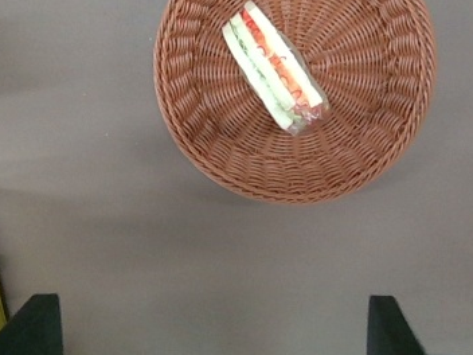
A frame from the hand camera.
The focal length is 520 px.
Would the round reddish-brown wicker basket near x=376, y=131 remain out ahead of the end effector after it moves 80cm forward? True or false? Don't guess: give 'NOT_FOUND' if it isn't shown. False
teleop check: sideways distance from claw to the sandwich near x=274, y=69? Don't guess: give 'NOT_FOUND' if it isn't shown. 3.1cm to the right
